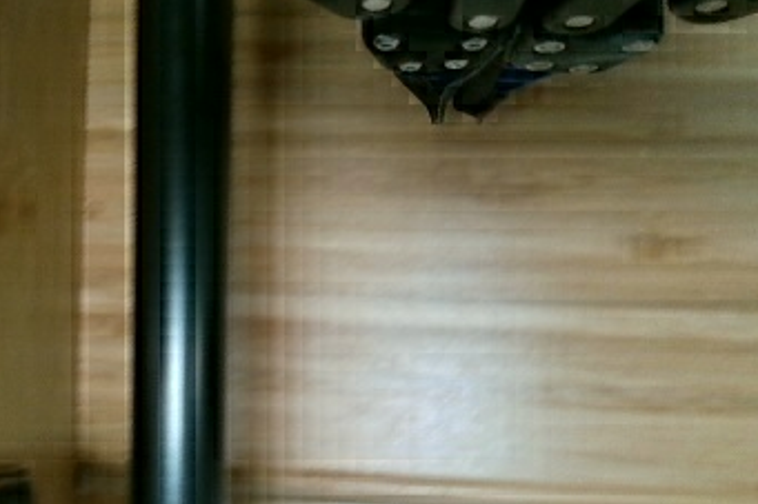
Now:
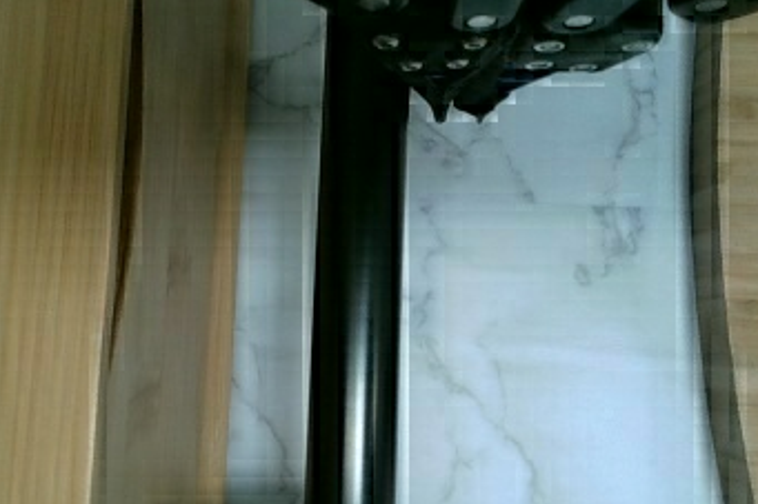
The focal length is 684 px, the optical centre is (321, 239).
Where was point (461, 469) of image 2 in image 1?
out of view
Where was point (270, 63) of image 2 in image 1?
out of view
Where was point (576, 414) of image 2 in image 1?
out of view
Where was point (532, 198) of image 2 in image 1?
out of view
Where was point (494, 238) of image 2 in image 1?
out of view
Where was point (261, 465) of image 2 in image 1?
out of view
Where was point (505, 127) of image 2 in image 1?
out of view
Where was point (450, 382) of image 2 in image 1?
out of view
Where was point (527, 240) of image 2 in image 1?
out of view
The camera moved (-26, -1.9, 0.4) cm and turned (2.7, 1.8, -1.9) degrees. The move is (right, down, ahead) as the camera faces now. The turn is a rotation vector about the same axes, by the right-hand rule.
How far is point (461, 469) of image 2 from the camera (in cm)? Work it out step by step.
In image 1: out of view, so can't triangulate
Depth by eye ≈ 21.4 cm
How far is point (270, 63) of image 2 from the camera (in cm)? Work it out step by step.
In image 1: out of view, so can't triangulate
Depth by eye ≈ 22.9 cm
